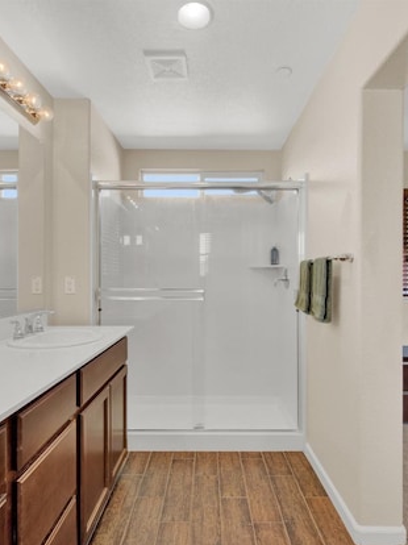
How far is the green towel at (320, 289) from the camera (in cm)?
203.1
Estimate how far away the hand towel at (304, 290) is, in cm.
234.4
